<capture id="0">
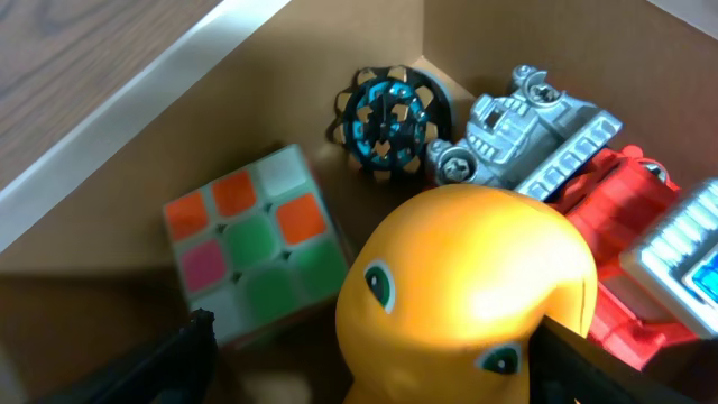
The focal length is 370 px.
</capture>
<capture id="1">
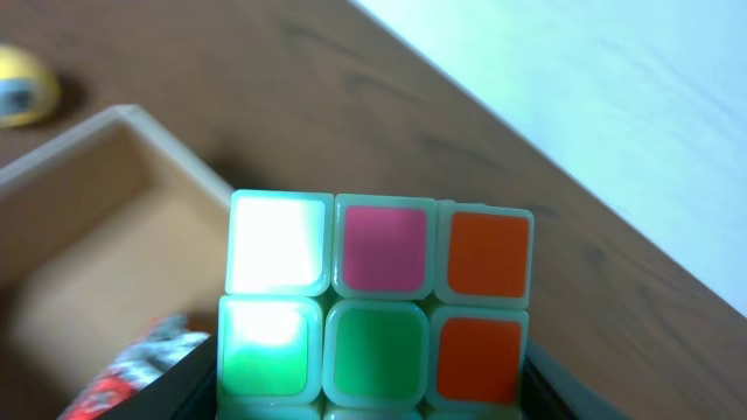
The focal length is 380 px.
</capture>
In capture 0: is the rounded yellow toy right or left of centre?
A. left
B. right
B.
